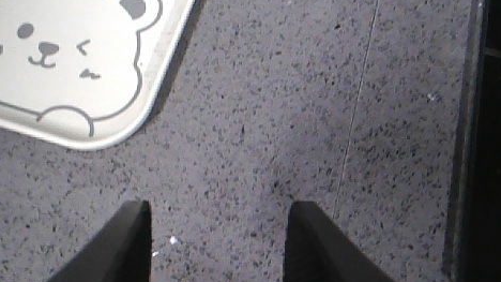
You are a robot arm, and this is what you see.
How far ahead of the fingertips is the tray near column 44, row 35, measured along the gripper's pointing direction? 19.4 cm
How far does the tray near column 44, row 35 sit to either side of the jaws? 9.7 cm to the left
